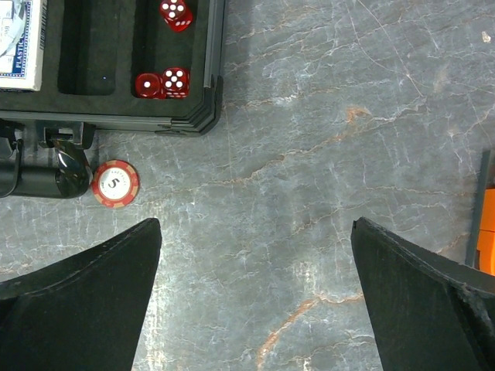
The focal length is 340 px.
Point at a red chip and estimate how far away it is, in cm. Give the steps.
Location: (116, 183)
Edge pixels: (115, 160), (115, 207)
Size in pixels = 207 - 160 = 47 px
Real size ≈ 3.9 cm
Distance = focal length * real size / size in pixels = 340 * 3.9 / 47 = 28.2 cm
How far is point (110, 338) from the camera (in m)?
0.100
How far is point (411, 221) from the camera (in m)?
0.269
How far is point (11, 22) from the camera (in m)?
0.222
